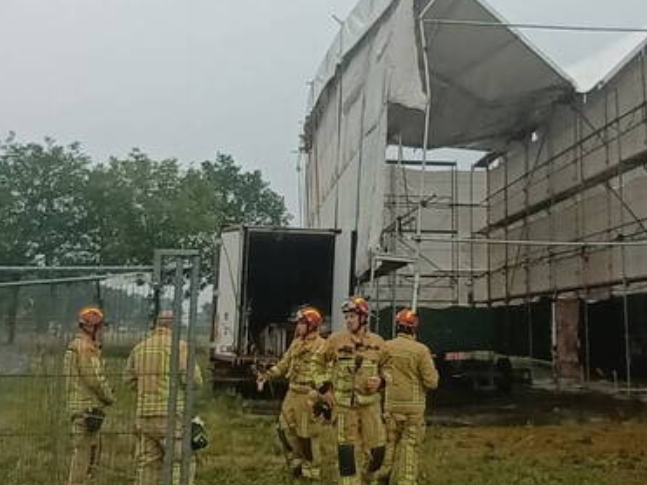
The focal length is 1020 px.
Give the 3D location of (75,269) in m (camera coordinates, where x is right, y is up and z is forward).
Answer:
(-1.35, -0.14, 5.72)

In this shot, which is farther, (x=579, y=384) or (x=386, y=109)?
(x=579, y=384)

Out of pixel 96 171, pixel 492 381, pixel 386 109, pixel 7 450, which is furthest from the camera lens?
pixel 96 171

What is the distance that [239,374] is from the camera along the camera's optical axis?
17129 millimetres

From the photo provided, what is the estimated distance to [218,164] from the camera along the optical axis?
5951 cm

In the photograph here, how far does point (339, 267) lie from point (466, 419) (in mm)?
3306

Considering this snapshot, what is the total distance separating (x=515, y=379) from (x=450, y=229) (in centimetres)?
737

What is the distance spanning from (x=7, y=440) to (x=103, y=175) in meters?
43.5

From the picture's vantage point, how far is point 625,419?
13705mm

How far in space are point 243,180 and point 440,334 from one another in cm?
4176

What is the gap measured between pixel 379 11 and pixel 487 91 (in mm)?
4636

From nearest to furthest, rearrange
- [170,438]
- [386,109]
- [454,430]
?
1. [170,438]
2. [454,430]
3. [386,109]

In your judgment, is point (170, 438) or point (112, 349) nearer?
point (170, 438)

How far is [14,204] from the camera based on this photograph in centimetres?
4658

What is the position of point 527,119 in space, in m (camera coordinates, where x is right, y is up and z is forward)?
(4.52, 2.72, 22.02)

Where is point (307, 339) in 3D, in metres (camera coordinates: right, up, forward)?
(-0.12, -0.82, 8.81)

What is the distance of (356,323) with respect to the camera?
28.3 feet

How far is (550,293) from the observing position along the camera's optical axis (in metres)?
22.4

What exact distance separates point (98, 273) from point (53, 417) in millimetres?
844

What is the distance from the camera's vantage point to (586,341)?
20.8 metres

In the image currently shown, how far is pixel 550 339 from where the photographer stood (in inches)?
881

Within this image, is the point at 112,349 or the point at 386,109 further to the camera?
the point at 386,109

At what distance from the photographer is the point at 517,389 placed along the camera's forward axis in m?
19.0
